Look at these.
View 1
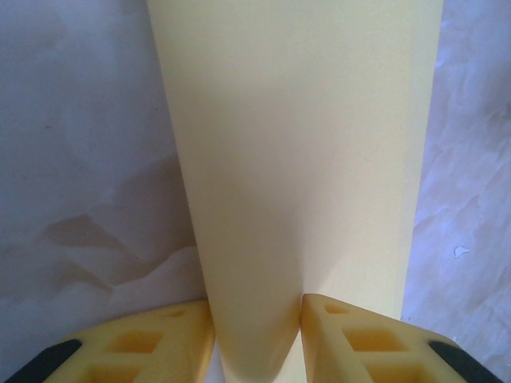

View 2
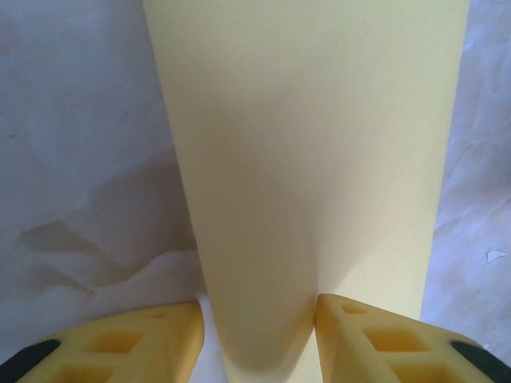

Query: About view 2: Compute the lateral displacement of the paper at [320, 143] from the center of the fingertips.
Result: Right: 0.7 inches.
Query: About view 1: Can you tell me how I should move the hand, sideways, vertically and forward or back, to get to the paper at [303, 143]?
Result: Right: 0.5 inches; up: 1.8 inches; forward: 0.5 inches.
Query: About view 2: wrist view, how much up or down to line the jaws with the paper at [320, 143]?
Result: Up: 1.9 inches.
